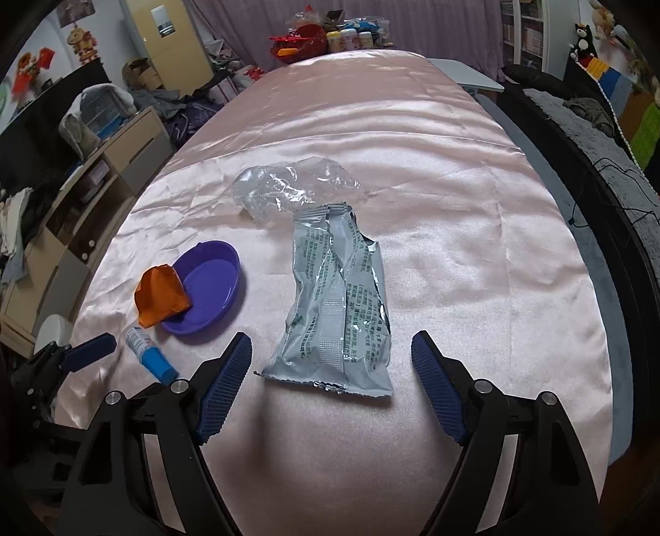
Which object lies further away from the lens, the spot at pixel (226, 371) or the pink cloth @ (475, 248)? The pink cloth @ (475, 248)
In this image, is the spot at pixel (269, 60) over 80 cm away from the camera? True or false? True
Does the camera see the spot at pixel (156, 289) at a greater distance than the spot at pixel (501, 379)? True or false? True
